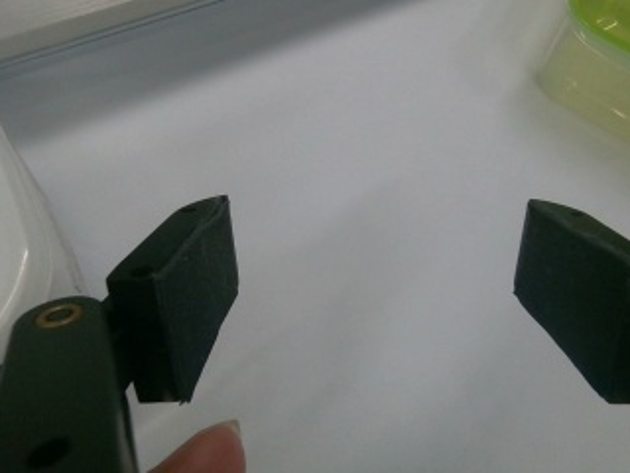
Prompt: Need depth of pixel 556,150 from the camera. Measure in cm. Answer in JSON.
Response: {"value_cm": 22.1}

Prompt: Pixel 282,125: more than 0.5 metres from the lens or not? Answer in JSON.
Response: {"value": false}

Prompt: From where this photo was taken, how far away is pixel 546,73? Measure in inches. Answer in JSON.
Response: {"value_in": 9.5}

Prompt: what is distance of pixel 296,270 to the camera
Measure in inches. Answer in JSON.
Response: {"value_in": 6.7}

